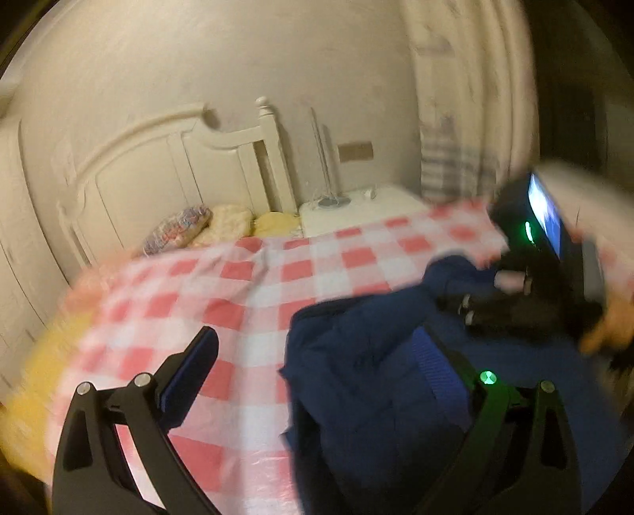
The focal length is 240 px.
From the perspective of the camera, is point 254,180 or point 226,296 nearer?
point 226,296

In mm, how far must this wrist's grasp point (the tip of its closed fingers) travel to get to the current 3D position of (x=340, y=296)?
223

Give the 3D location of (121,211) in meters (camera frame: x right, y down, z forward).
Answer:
(-1.061, -0.270, 1.000)

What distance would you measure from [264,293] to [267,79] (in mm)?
1017

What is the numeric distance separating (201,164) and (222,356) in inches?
39.55

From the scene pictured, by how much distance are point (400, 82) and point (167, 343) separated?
135.7 centimetres

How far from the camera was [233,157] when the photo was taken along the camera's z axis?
0.99 metres

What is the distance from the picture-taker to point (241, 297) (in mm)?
367

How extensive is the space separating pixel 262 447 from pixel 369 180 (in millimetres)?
1211

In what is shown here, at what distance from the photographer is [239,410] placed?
0.21 meters

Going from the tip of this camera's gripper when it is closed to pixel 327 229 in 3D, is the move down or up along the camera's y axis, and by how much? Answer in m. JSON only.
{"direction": "up", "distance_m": 0.152}

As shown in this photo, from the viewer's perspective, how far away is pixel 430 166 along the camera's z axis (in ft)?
2.96

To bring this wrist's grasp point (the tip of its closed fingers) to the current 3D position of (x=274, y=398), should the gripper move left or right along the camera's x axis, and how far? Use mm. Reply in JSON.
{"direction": "left", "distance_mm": 44}

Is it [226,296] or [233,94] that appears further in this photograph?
[233,94]

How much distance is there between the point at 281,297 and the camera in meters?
0.37

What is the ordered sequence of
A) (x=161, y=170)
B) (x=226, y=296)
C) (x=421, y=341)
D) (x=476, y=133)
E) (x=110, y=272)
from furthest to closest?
(x=161, y=170) > (x=110, y=272) > (x=476, y=133) > (x=226, y=296) > (x=421, y=341)

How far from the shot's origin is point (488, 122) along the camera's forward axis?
1.910 ft

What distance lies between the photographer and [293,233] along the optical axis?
0.93 meters

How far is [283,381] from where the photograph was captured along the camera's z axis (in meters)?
0.25

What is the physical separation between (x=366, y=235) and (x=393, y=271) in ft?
0.45

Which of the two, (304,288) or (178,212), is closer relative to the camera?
(304,288)

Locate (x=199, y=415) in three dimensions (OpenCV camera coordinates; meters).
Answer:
(-0.121, 0.159, 0.195)

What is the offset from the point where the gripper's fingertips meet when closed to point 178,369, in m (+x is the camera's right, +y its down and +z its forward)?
(-0.052, 0.006, -0.056)

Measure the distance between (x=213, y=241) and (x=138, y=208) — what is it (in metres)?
0.64

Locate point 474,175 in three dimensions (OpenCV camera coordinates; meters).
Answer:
(0.600, -0.325, 0.742)

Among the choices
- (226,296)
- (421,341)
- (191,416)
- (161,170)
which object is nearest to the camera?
(421,341)

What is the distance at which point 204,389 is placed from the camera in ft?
0.73
